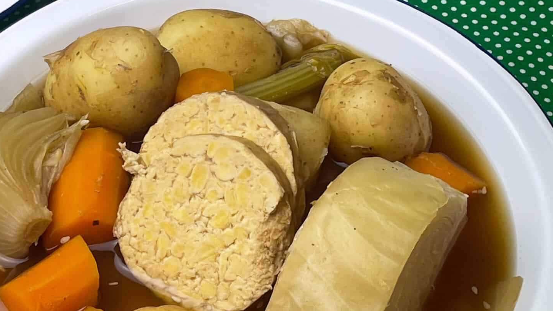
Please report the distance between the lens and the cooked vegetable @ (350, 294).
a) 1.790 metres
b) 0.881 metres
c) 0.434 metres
c)
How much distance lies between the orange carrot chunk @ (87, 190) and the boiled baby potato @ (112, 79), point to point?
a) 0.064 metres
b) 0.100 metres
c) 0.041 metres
c)
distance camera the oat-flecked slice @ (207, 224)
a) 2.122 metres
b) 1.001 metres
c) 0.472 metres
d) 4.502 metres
c)
